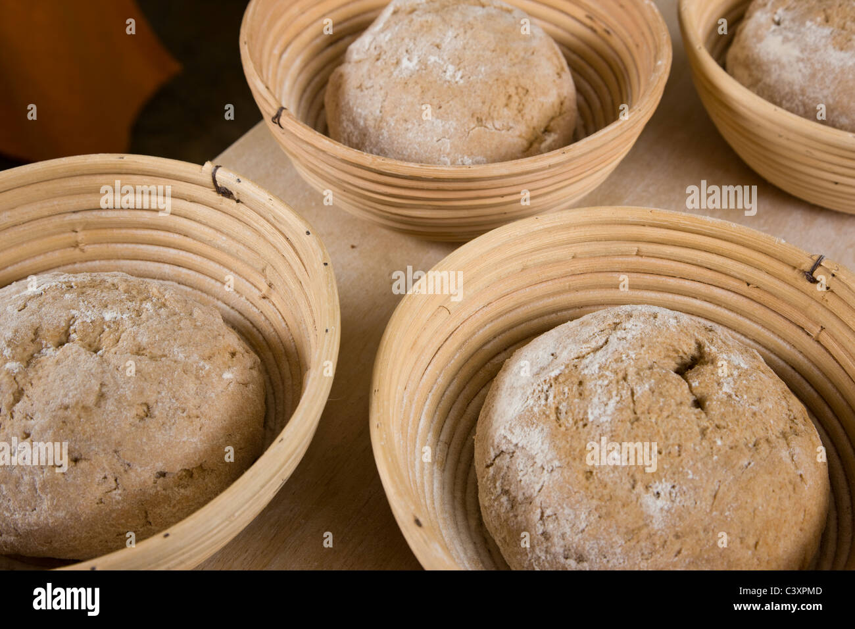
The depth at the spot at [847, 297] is 53 centimeters.
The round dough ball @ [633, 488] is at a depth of 48 centimeters.
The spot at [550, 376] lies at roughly 52 centimeters from the camera.
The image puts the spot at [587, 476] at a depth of 49 centimeters.
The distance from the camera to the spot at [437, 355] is 55 centimeters.
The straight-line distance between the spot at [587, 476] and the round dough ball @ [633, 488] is 2 centimeters.
